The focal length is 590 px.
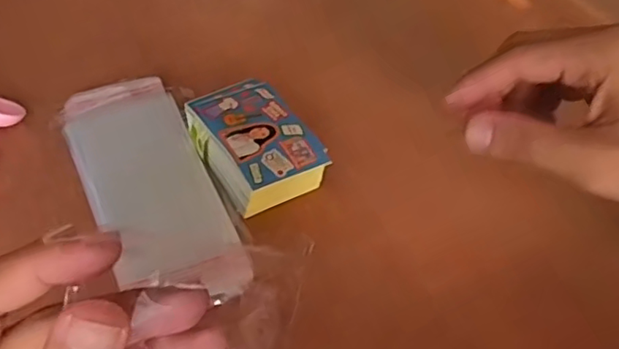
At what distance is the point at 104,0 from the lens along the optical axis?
0.621m

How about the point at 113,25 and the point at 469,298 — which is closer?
the point at 469,298

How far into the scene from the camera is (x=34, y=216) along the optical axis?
401 millimetres

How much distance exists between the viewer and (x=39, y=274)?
0.167 m

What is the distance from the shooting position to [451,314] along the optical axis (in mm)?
363

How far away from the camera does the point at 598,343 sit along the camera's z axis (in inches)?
13.48

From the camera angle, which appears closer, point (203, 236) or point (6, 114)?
point (203, 236)

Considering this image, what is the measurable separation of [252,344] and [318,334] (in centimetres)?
3.9

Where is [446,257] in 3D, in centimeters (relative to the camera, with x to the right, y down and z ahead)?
(8.7, 5.3, 38.7)

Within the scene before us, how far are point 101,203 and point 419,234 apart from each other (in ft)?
0.713

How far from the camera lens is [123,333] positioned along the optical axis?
0.526 ft

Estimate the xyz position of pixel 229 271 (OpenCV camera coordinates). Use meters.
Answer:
(-0.050, 0.060, 0.369)

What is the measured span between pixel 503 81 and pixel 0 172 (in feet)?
1.156

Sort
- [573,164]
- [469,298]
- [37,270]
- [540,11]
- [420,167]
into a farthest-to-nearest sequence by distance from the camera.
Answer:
[540,11] → [420,167] → [469,298] → [573,164] → [37,270]

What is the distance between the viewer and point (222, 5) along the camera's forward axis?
62.1 centimetres

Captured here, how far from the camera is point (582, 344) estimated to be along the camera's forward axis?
343 mm

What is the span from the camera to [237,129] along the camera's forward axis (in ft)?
1.352

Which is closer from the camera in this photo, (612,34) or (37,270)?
(37,270)

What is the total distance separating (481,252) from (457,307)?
42 mm

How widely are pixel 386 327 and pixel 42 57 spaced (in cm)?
40.1

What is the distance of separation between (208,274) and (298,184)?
97 mm

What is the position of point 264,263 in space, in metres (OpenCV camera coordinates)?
(-0.029, 0.056, 0.378)

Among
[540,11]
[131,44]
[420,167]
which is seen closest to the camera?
[420,167]
